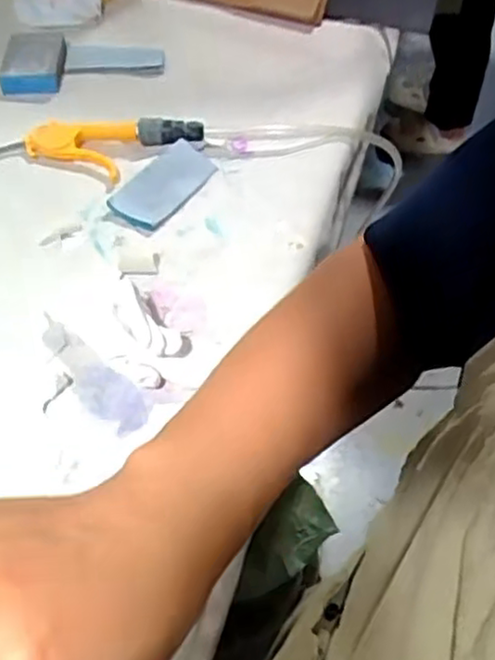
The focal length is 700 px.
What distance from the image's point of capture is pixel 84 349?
61.7 centimetres

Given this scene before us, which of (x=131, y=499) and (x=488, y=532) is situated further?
(x=131, y=499)

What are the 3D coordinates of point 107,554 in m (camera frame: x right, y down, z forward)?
(-0.040, 0.065, 0.197)

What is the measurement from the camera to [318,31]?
3.145 ft

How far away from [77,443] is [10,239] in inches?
10.00

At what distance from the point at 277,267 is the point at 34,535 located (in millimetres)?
535

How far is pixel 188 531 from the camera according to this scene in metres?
0.216

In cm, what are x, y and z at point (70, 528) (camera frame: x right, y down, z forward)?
(-5.3, 5.9, 20.3)

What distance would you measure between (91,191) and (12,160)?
0.096 meters

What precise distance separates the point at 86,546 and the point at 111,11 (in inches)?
35.41

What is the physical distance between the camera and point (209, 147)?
80.3 cm

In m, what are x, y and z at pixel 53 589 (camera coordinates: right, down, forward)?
(-0.052, 0.069, 0.180)

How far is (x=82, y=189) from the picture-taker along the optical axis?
2.530 ft

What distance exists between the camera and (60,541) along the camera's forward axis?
0.197 meters

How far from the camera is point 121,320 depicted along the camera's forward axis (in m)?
0.596

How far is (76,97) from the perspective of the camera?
0.876m

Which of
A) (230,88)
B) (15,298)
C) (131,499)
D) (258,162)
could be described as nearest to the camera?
(131,499)

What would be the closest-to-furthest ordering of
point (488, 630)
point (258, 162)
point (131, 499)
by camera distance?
point (488, 630) → point (131, 499) → point (258, 162)

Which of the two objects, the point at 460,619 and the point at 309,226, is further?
the point at 309,226

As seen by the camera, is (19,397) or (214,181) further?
(214,181)

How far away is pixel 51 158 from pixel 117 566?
0.678m

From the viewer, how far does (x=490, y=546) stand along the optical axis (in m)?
0.189

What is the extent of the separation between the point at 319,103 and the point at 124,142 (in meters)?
0.242
